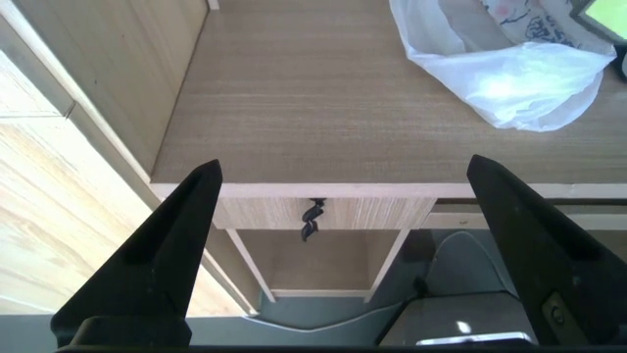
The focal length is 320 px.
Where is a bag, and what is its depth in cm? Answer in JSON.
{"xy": [527, 83], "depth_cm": 30.9}
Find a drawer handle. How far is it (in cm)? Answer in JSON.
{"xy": [312, 214], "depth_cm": 34.4}
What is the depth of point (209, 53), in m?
0.42
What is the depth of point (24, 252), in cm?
43.7
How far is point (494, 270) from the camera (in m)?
0.90
